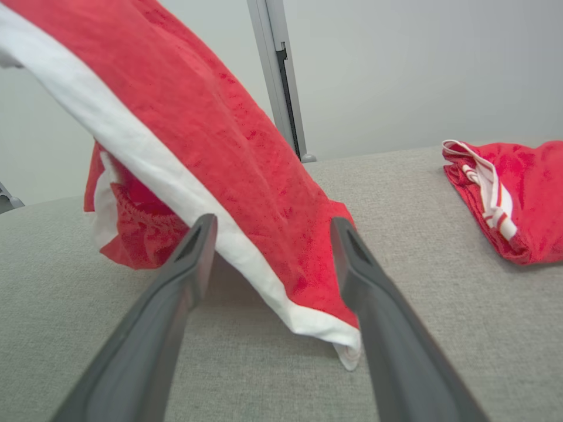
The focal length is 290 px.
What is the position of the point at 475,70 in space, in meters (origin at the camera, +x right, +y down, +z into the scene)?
(0.398, -0.290, 0.579)

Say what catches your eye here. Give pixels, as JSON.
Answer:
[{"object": "garment", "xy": [254, 170]}]

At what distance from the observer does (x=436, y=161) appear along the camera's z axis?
0.369 m

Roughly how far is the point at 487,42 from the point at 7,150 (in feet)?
4.240

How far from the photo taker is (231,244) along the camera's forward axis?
5.80 inches

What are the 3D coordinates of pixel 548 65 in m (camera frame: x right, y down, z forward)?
(0.534, -0.292, 0.554)

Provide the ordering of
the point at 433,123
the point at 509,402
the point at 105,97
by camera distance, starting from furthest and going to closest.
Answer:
the point at 433,123 > the point at 509,402 > the point at 105,97

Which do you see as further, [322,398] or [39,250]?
[39,250]

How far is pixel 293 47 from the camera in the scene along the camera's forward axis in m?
0.602

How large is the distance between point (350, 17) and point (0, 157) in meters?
1.087

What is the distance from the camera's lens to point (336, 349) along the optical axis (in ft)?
0.614

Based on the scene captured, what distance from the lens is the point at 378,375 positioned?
0.066 m

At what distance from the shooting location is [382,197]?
319 millimetres

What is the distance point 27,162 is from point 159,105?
103.3 centimetres

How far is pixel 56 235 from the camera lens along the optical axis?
0.401 metres

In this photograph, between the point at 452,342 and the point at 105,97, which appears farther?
the point at 452,342

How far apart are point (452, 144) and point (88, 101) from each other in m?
0.337

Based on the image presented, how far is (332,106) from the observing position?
2.173 ft
